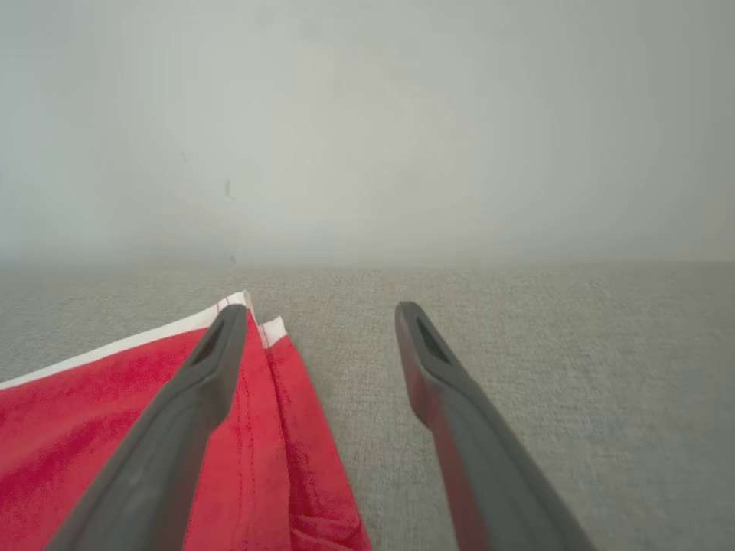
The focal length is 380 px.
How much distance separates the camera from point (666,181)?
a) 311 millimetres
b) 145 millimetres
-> a) 311 millimetres
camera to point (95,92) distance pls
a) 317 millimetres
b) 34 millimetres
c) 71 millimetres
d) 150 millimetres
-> a) 317 millimetres
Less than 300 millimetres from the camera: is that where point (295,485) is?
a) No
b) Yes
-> b) Yes
